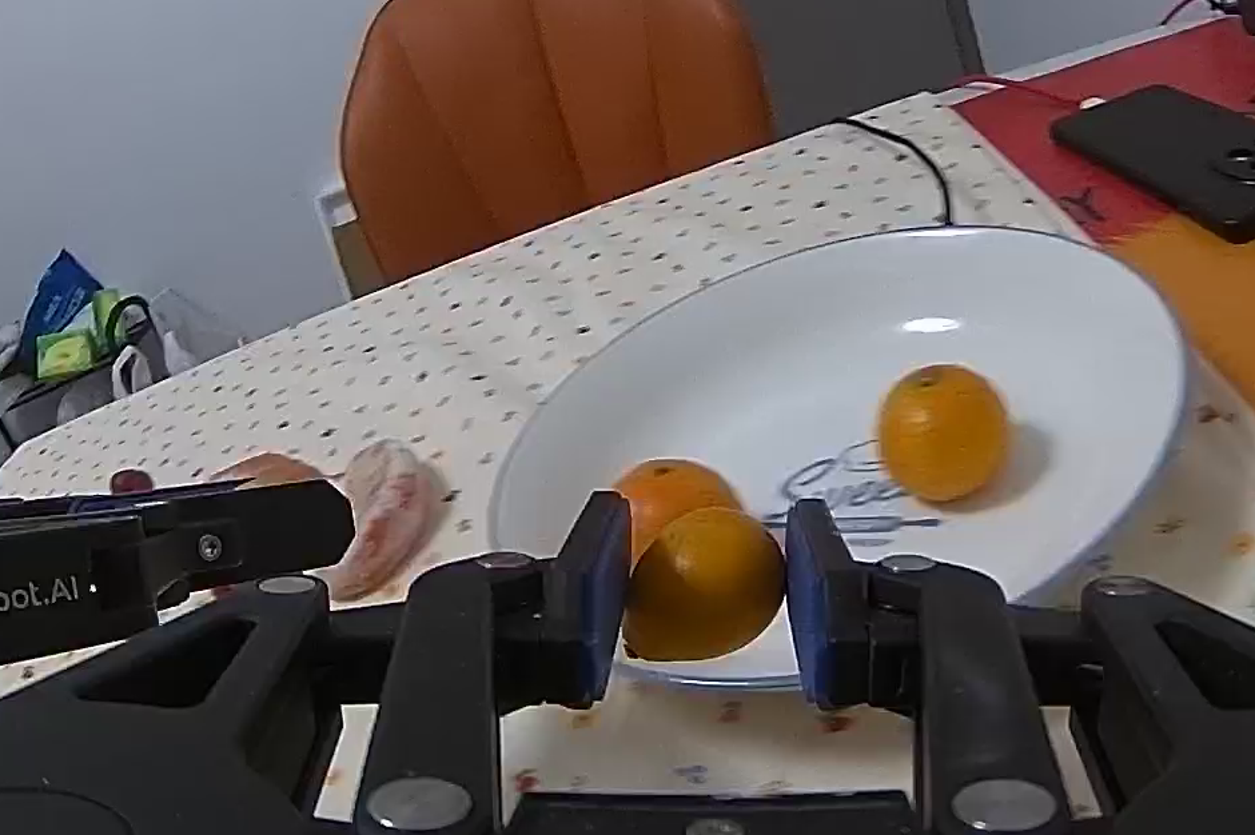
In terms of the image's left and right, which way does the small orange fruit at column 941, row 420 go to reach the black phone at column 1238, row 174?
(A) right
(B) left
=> A
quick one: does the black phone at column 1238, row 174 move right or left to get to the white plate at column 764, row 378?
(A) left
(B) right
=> A
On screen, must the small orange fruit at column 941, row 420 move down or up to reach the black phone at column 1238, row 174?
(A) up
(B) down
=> A
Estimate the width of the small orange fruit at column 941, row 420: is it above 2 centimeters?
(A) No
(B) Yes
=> B
